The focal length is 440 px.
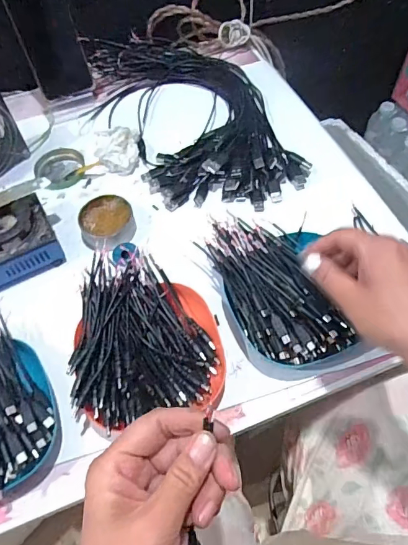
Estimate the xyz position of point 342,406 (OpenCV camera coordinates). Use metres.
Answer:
(0.146, 0.142, 0.459)

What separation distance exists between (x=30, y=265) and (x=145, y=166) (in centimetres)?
20.1

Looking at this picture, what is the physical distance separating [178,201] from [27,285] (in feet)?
0.665

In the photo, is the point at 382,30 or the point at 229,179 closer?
the point at 229,179

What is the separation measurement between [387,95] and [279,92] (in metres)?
0.518

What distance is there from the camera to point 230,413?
1.330 feet

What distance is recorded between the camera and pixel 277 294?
41.5 cm

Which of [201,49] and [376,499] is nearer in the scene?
[376,499]

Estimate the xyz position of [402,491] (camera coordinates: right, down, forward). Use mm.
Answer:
(191, 211, 418)

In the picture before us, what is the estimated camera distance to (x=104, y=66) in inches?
25.94

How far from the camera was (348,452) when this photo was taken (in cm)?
44.6

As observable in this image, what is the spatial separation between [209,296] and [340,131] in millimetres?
666

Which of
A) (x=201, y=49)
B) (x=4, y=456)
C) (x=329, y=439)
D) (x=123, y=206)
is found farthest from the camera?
(x=201, y=49)

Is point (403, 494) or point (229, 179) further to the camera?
point (229, 179)

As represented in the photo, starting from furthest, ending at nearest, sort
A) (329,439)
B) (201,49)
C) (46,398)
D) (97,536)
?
(201,49)
(329,439)
(46,398)
(97,536)

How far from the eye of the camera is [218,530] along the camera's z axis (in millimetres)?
420

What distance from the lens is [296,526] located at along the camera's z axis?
48.1 cm

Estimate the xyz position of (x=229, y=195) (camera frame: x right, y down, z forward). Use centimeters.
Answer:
(3.1, -9.4, 53.6)

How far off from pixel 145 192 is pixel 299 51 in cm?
66.6

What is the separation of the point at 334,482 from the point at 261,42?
63.0 centimetres

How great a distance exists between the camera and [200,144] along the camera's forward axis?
579mm

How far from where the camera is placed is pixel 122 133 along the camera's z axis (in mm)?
583

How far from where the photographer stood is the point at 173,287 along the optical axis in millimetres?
447
